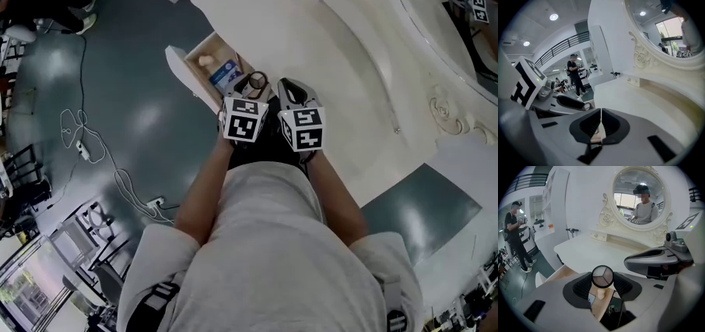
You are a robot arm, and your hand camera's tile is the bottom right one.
The single round compact at 602,275 vs the point at 579,236, which is nearer the lens?
single round compact at 602,275
Find the distance between the point at 627,218 and the camera. Report lengths in centimeters. Leave out the unit.
36.6
Quick one: depth of the point at 639,213 in centimeters? Leave out the unit.
30.4
Guess how far the point at 594,288 is from the lens. Report lengths in centimeters. Leave out the unit.
23.8
distance from camera to the point at 561,224 in centimeters? Leave out the unit.
65.9
Roughly how far is the single round compact at 602,275 from the point at 561,224 in the actual scene in centimeters? Leave out the unit.
101.7
Where along the depth axis is the point at 583,261, counting from the camera in centimeters? Leave out the unit.
22.9
